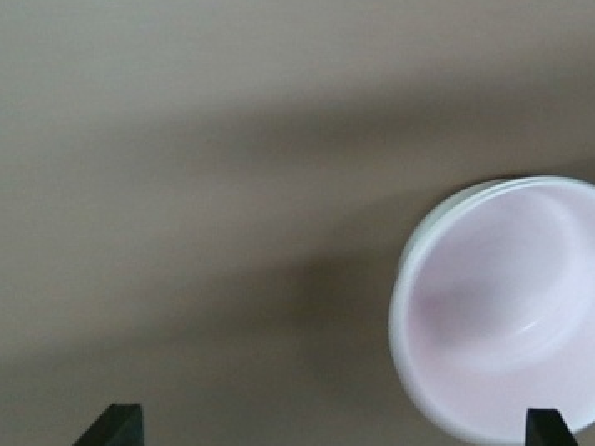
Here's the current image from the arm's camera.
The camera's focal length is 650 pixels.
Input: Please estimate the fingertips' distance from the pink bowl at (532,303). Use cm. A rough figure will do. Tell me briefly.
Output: About 18 cm.
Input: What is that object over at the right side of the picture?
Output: It is an empty, pale pinkish-white bowl or cup.
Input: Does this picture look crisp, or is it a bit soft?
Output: It looks soft and slightly blurry, without much fine detail.
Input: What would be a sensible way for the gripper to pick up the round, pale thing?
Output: Gently, by its rim
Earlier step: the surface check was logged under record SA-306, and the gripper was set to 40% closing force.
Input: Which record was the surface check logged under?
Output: The surface check was logged under record SA-306.
